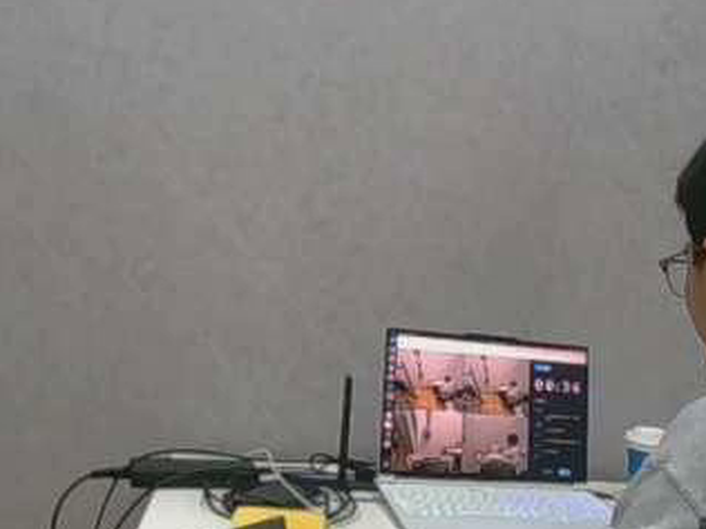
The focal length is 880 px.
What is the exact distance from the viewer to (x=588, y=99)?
1583 millimetres

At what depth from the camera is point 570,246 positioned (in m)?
1.58

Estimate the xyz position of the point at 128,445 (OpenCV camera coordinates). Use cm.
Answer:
(-37.8, 30.9, 151.7)

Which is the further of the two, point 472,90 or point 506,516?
point 472,90

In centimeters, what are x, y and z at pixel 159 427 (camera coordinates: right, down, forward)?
(-32.7, 28.0, 152.2)

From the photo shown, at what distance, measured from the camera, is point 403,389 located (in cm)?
134.6

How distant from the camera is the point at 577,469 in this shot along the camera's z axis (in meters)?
1.38

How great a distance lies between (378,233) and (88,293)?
495mm

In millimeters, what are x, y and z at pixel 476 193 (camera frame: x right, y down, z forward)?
(223, -126, 1566)

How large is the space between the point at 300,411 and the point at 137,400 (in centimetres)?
27.4

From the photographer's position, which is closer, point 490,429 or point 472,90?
point 490,429

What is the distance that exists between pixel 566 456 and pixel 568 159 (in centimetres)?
54.4

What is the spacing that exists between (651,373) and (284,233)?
72.7 centimetres

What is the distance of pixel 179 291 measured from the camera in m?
1.52

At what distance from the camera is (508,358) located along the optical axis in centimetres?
139.5

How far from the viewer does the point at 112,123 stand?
1512 mm

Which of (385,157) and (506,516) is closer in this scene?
(506,516)

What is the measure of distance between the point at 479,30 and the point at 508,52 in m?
0.06

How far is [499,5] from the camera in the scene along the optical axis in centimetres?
156.7

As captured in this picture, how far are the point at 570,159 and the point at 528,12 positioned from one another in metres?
0.27

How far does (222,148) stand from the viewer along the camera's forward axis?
5.011 ft
